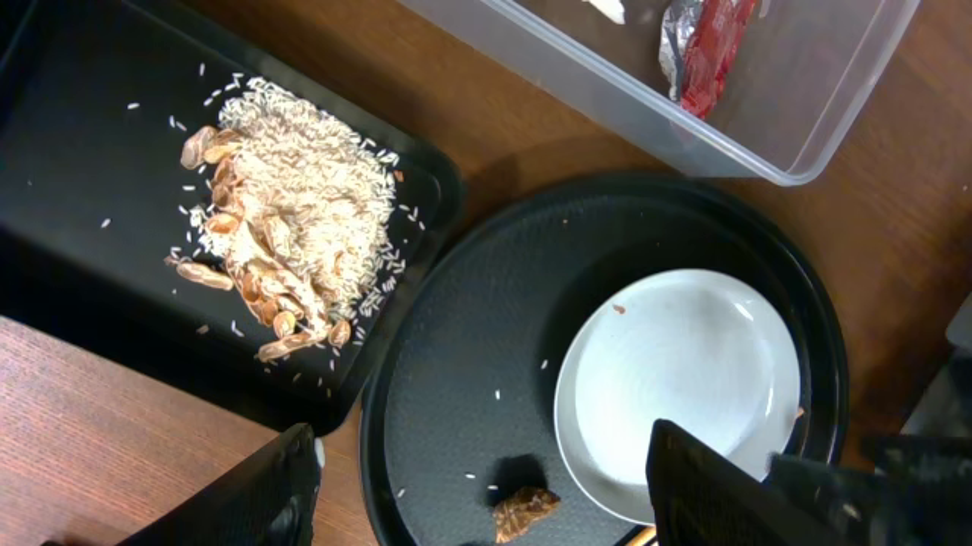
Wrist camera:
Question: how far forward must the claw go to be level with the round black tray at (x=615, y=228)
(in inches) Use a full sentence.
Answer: The approach-axis offset between the TCP and the round black tray at (x=615, y=228) is 10.0 inches.

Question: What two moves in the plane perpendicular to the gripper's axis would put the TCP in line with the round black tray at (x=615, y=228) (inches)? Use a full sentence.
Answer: The sideways and vertical offset from the gripper's axis to the round black tray at (x=615, y=228) is 3.5 inches right and 2.0 inches down.

